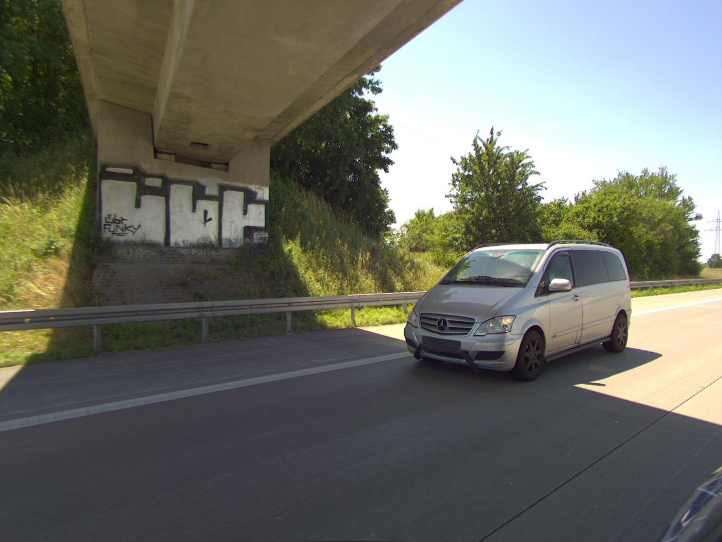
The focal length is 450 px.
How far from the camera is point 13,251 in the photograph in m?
11.1

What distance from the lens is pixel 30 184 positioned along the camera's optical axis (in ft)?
49.6

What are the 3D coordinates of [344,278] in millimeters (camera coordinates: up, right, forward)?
(-233, -603, 15746)

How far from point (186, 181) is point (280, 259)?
13.6 ft

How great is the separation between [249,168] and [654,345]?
44.9 feet

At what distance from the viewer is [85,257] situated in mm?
11690

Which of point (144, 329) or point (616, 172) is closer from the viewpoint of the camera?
point (144, 329)

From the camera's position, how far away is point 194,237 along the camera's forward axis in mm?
15454

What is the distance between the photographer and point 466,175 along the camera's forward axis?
108 feet

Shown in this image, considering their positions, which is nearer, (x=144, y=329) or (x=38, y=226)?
(x=144, y=329)

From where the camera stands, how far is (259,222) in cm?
1709

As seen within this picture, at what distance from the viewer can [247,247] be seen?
637 inches

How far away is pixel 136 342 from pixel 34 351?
6.81 ft

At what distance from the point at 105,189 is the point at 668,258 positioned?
1855 inches

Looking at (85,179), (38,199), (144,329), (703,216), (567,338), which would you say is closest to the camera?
(567,338)

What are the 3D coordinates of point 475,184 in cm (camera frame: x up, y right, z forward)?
(599, 824, 3242)

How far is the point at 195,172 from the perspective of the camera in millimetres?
15395

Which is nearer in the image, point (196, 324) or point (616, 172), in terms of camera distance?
point (196, 324)

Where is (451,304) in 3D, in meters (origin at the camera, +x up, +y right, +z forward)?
(-0.48, 1.34, 6.64)

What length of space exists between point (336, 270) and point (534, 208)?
21268 millimetres

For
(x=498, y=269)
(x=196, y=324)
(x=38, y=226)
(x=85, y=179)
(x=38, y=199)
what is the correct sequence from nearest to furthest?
(x=498, y=269), (x=196, y=324), (x=38, y=226), (x=38, y=199), (x=85, y=179)

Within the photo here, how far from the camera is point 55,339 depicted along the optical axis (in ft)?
28.8

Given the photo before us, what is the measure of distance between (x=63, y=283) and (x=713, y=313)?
61.9 ft
